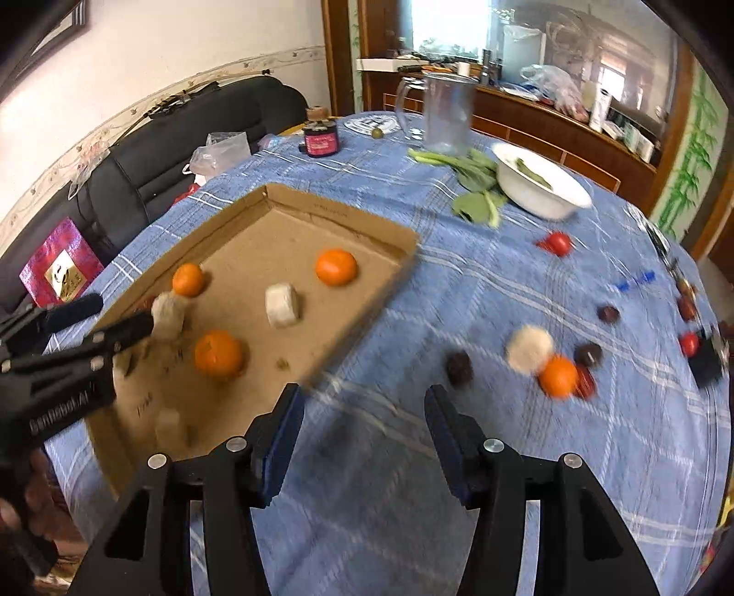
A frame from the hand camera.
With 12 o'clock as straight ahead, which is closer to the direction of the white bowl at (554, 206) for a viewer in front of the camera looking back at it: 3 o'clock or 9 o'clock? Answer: 9 o'clock
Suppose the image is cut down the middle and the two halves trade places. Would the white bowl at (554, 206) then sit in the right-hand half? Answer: no
